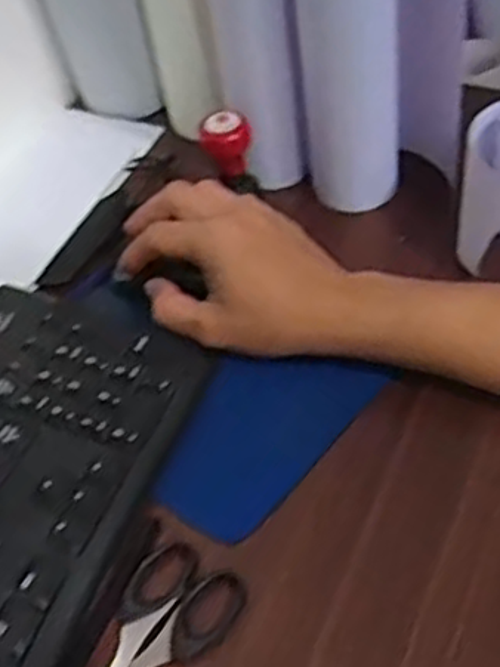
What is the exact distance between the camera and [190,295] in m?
0.539

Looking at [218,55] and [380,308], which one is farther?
[218,55]

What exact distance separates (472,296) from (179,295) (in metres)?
0.175

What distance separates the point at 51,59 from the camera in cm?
71.3

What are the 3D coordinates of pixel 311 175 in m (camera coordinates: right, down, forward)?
(0.045, -0.115, 0.645)

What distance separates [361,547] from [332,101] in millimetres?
308

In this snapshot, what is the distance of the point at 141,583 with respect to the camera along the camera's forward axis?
450mm

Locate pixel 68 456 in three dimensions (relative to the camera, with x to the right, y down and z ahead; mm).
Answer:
(-98, 67, 489)

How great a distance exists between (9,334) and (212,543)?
0.595 ft

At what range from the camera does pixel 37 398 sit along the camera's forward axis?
511 mm

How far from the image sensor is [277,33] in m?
0.567

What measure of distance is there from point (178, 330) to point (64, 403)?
79 mm

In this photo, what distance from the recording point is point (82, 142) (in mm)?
731

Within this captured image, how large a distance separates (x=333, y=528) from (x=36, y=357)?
0.204 metres

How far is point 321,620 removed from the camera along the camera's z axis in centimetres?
42.0

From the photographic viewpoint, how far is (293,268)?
1.677 ft

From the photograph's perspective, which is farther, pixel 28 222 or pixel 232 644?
pixel 28 222

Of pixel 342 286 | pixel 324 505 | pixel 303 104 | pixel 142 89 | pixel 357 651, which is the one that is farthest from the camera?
pixel 142 89

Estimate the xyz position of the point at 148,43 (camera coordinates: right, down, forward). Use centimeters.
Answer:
(-7.4, -21.6, 67.6)

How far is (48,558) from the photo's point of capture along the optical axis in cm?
45.1

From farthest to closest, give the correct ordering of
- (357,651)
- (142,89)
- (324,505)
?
(142,89) > (324,505) > (357,651)

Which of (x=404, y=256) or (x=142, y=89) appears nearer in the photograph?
(x=404, y=256)

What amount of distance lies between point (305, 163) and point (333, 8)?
0.125 m
